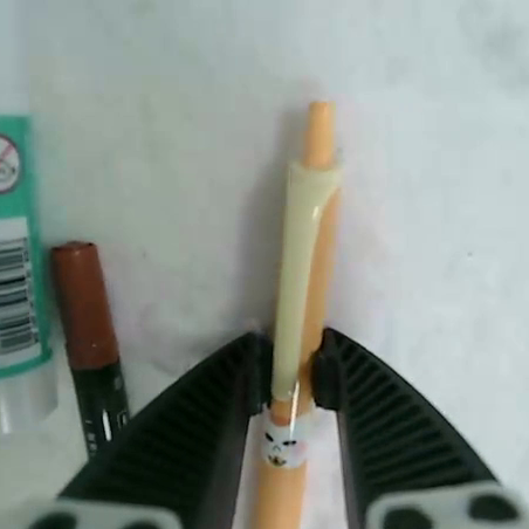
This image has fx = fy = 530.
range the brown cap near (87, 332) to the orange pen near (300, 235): 5.3 cm.
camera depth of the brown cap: 11.9 cm.
